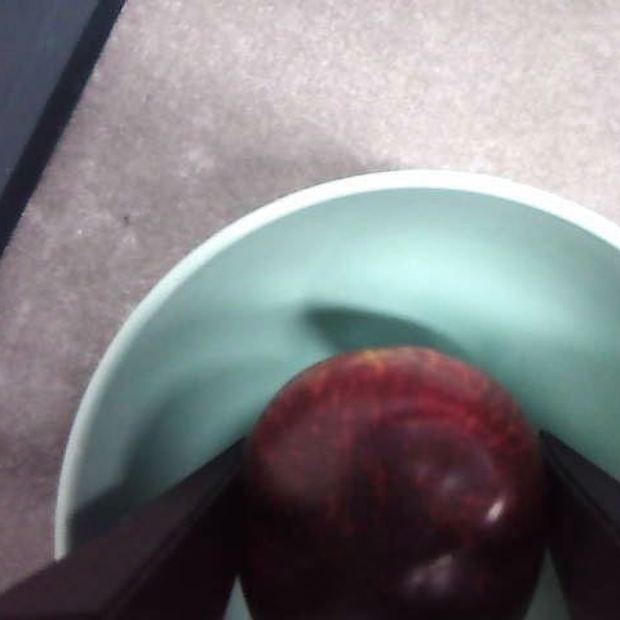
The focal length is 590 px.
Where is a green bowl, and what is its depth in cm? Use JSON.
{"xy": [486, 270], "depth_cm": 13.1}
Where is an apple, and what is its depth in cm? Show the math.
Location: (394, 477)
Edges: (244, 483), (545, 483)
Size in the image = 545 - 244 = 301 px
Actual size ≈ 5.3 cm
Distance = focal length × actual size / size in the image = 590 × 5.3 / 301 = 10.4 cm
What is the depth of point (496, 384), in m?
0.112
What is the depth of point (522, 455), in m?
0.103
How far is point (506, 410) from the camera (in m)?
0.106
